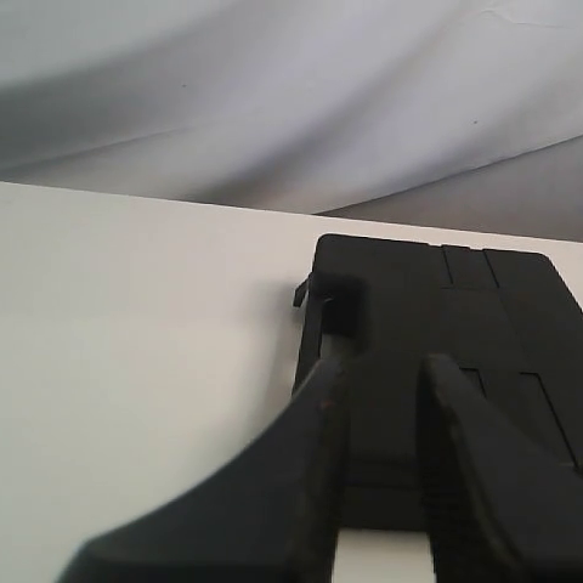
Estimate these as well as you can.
Question: The case near (502, 354): how far in front of the fingers, along the direction the hand points (inches)?
Answer: 9.2 in.

Question: Would you need to slide right to line up with the case near (502, 354)? Reply YES or NO.
Answer: YES.

